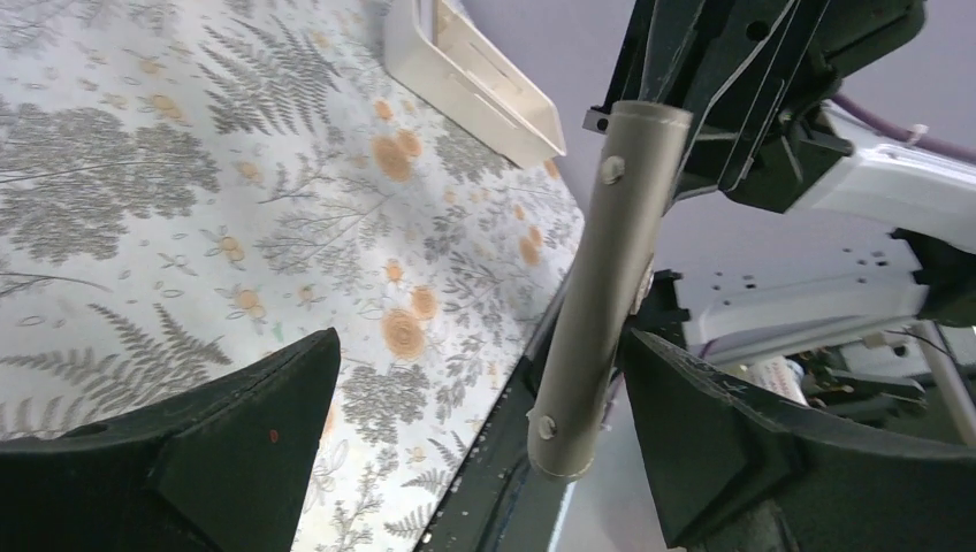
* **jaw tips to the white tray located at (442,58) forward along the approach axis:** 40 cm
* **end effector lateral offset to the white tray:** left by 5 cm
